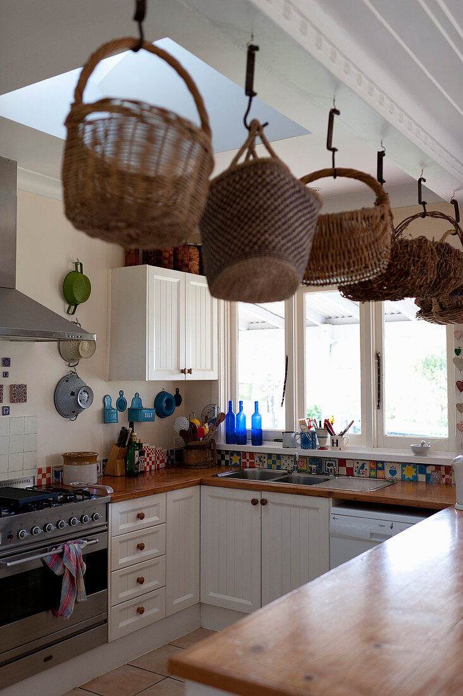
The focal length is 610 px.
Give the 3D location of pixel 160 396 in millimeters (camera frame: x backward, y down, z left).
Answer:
(-4543, 359, 524)

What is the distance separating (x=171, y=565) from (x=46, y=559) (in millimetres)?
983

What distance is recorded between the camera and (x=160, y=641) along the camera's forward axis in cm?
364

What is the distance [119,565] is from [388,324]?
7.52 feet

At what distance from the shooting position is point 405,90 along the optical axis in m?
2.29

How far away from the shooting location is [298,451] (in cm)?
420

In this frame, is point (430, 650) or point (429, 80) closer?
point (430, 650)

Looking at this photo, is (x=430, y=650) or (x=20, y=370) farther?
(x=20, y=370)

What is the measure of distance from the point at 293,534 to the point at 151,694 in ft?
3.65

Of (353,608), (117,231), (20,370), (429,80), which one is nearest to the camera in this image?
(117,231)

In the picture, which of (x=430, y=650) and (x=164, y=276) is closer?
(x=430, y=650)

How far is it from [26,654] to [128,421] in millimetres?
1722

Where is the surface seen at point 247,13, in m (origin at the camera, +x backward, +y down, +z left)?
(-1.56, -0.85, -0.04)

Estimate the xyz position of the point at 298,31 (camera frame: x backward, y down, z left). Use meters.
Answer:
(-1.71, -0.88, -0.19)

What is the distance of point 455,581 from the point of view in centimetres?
184

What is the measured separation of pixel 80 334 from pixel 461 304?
1935 mm

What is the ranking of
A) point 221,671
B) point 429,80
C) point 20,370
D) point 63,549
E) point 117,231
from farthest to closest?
point 20,370
point 63,549
point 429,80
point 221,671
point 117,231

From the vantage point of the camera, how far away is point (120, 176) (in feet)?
3.32

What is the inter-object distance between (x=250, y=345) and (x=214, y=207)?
344cm

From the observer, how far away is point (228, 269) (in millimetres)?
1271

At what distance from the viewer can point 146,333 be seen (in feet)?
13.0

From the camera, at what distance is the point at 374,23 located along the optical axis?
188 cm

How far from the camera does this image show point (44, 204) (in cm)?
375
